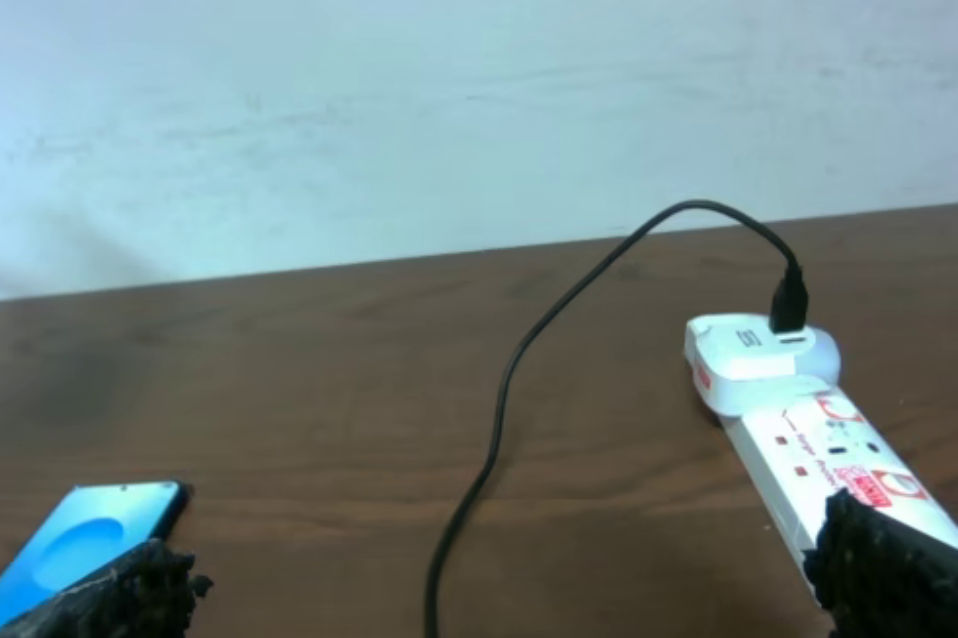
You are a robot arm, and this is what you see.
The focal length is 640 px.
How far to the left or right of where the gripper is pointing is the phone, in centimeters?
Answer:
left by 20.2 cm
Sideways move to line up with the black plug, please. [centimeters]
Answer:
right by 15.9 cm
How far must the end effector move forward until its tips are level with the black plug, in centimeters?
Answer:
23.3 cm
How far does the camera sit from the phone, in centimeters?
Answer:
34.1 cm
